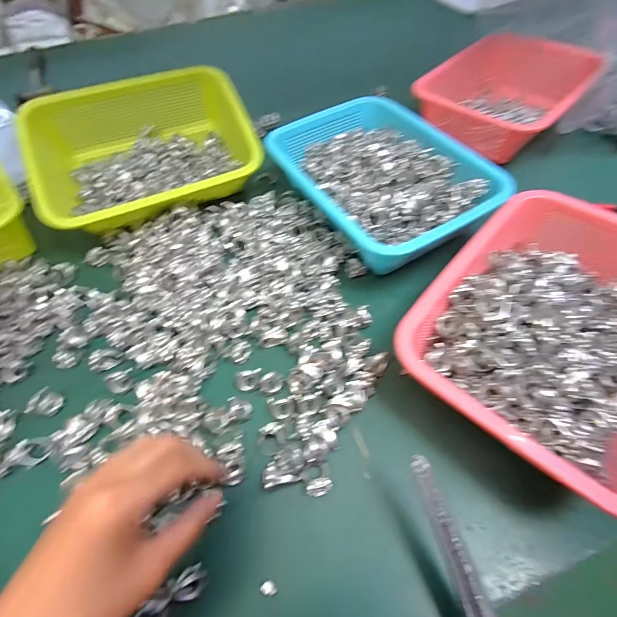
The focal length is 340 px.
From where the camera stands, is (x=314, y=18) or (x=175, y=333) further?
(x=314, y=18)

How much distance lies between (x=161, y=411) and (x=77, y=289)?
19.4 centimetres

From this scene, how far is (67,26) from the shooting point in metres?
1.356

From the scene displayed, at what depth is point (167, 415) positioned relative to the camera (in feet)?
1.022

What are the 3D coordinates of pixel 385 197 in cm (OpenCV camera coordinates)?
(8.6, -12.3, 37.5)

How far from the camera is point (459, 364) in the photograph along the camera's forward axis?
0.274 meters

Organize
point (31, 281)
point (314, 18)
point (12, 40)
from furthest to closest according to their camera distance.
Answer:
point (12, 40) → point (314, 18) → point (31, 281)

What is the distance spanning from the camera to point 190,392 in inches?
12.68

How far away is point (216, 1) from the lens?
136.0 centimetres

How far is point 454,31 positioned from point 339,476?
0.927m

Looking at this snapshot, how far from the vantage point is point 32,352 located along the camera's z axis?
14.44 inches

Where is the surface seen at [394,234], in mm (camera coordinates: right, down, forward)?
(94, -82, 371)

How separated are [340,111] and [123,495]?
508 mm

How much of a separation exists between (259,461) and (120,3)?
1.893 meters

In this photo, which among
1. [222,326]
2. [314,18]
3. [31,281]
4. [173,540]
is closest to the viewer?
[173,540]

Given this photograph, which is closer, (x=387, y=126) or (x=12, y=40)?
(x=387, y=126)

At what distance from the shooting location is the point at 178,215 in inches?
16.94

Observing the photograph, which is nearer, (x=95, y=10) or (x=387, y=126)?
(x=387, y=126)

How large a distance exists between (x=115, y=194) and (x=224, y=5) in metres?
1.419

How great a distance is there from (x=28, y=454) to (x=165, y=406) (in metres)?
0.122

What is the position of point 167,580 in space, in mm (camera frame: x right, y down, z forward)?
(-100, 193, 240)

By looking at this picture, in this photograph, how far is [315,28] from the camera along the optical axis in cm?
80.9

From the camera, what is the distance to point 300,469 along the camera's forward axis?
0.274 metres
